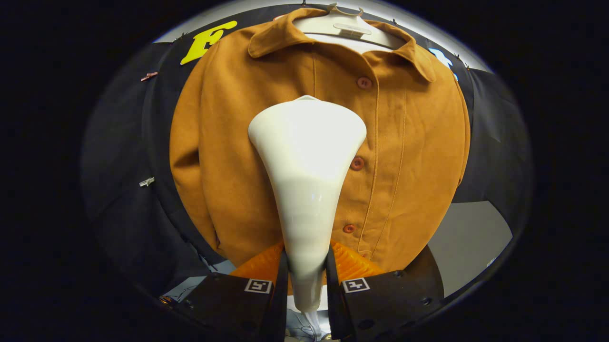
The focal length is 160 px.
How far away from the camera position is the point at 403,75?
10.8cm

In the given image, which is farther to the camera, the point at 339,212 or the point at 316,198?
the point at 339,212

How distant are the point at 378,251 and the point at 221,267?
1.126 m

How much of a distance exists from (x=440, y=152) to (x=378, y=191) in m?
0.104

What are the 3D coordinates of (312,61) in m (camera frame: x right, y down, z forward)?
(0.005, -0.130, 0.111)

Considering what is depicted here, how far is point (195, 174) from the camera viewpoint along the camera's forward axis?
0.157 m

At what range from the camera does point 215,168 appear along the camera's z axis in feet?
0.499

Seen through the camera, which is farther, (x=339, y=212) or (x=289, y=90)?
(x=339, y=212)

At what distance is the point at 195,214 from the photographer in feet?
0.577

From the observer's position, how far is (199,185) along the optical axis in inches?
6.35

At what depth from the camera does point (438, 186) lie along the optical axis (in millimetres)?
155

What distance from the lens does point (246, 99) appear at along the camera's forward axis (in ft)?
0.427

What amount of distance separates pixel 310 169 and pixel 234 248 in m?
0.189

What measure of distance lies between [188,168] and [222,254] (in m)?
0.183

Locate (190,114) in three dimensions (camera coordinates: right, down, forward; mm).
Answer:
(-142, -87, 133)

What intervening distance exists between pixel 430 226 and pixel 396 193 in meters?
0.108

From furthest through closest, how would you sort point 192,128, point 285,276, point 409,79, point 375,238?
point 375,238, point 192,128, point 409,79, point 285,276

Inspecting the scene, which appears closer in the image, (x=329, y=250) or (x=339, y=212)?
(x=329, y=250)

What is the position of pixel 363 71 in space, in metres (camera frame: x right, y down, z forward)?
(0.053, -0.118, 0.109)

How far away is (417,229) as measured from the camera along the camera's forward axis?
17.9 cm

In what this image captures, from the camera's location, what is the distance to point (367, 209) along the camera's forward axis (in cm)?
17.6

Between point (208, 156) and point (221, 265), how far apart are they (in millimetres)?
1126

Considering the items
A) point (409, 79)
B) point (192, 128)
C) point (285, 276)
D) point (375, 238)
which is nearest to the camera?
point (285, 276)
